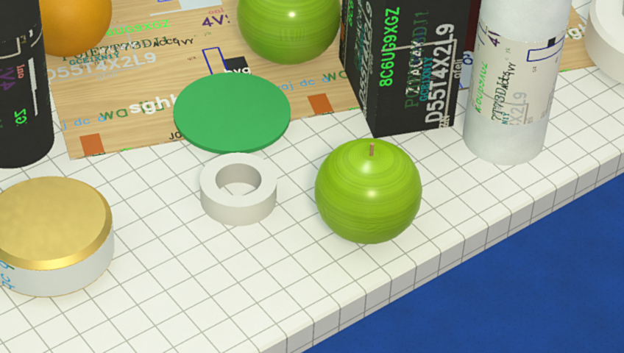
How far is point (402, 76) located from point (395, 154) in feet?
0.28

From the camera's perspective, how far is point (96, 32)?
1.13m

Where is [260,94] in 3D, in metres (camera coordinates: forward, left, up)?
(1.125, 0.039, 0.061)

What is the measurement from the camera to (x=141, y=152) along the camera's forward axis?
3.560 ft

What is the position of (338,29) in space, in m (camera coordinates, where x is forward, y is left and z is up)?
(1.138, -0.020, 0.111)

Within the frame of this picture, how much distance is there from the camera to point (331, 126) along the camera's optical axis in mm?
1112

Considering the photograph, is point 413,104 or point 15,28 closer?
point 15,28

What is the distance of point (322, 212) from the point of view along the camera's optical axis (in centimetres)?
100.6

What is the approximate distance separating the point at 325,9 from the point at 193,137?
0.14 m

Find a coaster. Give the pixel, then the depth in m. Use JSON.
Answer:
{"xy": [232, 113], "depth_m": 1.109}

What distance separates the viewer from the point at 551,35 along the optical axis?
1.01m

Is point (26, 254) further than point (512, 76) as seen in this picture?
No

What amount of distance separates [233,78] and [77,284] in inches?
9.16

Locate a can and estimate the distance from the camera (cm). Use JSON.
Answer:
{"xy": [54, 236], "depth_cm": 97.6}

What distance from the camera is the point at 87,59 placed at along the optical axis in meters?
1.15

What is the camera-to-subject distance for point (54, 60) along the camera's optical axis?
115.0cm

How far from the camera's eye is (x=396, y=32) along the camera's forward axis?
1.03m

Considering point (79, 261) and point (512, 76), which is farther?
point (512, 76)

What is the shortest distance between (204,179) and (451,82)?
0.19 metres
